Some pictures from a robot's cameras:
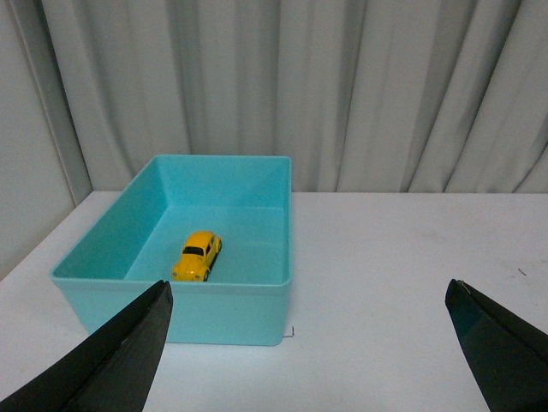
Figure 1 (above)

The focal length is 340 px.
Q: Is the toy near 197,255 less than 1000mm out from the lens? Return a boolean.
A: True
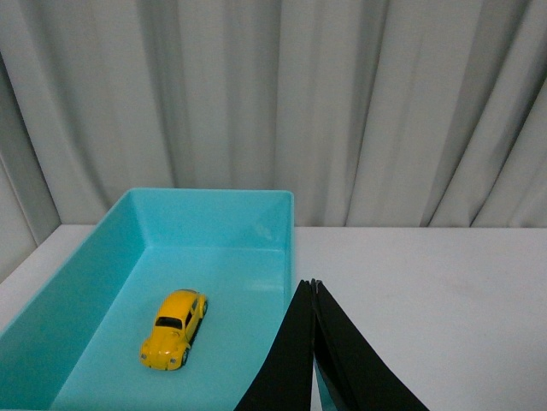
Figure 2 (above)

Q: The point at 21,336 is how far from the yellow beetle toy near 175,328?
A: Best guess: 135mm.
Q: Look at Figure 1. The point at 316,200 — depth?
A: 693mm or so.
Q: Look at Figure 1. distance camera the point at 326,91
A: 564mm.
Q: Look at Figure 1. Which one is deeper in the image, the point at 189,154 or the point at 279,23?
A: The more distant is the point at 189,154.
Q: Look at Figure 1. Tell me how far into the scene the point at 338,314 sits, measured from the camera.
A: Roughly 428mm from the viewpoint.
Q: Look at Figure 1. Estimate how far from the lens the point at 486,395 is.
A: 86mm.
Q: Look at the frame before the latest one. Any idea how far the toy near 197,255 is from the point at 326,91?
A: Around 337mm, point to point.
